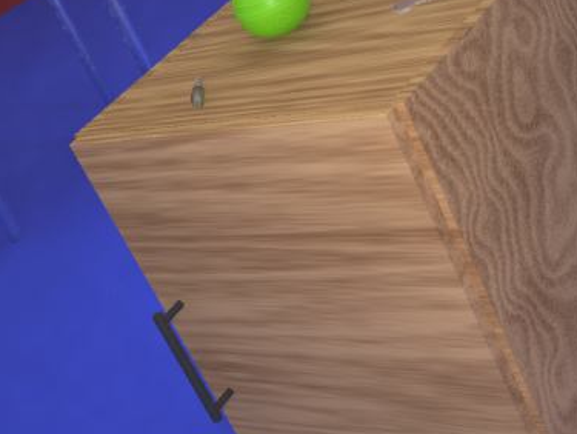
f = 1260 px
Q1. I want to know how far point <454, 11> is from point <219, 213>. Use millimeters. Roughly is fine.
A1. approximately 258 millimeters

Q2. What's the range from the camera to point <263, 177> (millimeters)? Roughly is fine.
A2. approximately 1017 millimeters

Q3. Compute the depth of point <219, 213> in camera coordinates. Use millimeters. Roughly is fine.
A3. approximately 1079 millimeters

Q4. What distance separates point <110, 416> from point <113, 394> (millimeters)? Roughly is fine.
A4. approximately 50 millimeters

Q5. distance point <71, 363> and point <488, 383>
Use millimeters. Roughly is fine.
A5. approximately 961 millimeters

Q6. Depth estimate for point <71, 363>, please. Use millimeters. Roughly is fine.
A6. approximately 1847 millimeters

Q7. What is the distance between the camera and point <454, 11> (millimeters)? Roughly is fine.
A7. approximately 1010 millimeters

